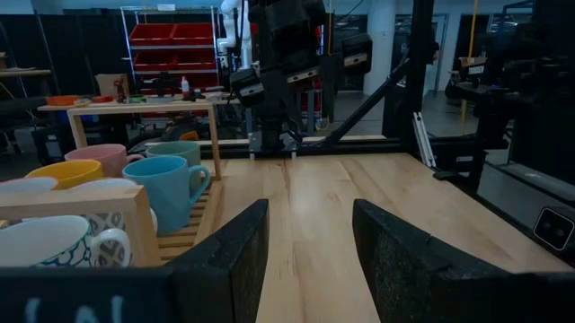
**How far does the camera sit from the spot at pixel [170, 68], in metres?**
4.25 m

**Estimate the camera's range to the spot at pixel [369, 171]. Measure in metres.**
0.66 m

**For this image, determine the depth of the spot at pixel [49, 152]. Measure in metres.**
2.76 m

